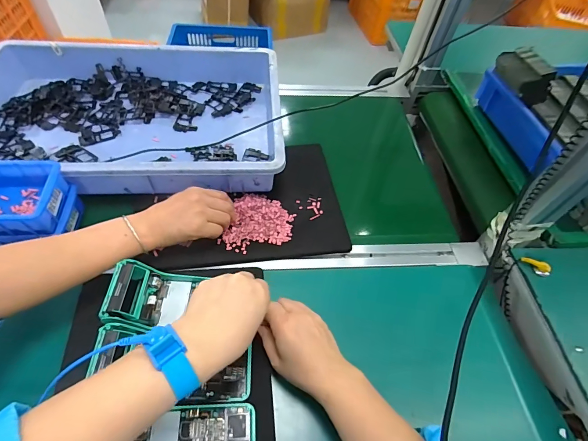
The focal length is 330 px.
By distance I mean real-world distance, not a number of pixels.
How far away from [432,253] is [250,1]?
2.161m

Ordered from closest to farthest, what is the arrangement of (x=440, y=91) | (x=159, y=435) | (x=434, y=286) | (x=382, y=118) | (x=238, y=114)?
(x=159, y=435), (x=434, y=286), (x=238, y=114), (x=440, y=91), (x=382, y=118)

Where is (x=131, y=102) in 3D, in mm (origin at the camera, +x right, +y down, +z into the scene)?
(-334, -243, 672)

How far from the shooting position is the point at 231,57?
0.713m

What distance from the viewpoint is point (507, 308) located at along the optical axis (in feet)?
1.830

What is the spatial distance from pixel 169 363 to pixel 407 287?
1.482 feet

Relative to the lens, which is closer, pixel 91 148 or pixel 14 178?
pixel 14 178

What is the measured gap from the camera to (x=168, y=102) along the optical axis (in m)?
0.652

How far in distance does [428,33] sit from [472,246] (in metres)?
0.450

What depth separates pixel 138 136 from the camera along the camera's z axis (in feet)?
2.050

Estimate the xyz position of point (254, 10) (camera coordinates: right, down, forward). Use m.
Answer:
(-0.255, -1.331, 2.090)

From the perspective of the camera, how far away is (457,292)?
21.35 inches

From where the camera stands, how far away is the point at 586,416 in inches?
15.68

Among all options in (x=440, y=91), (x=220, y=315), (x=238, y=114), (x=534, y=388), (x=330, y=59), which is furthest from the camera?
(x=330, y=59)

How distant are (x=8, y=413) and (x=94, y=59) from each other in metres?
0.677

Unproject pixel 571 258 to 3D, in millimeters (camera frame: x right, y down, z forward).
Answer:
(463, 64, 566)

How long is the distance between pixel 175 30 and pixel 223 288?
1.597m

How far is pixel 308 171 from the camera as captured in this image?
0.606 m

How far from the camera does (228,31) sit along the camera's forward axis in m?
1.543

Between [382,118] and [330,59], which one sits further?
[330,59]

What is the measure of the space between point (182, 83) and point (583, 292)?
844 mm

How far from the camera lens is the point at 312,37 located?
1.935 meters

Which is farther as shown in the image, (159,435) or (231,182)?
(231,182)
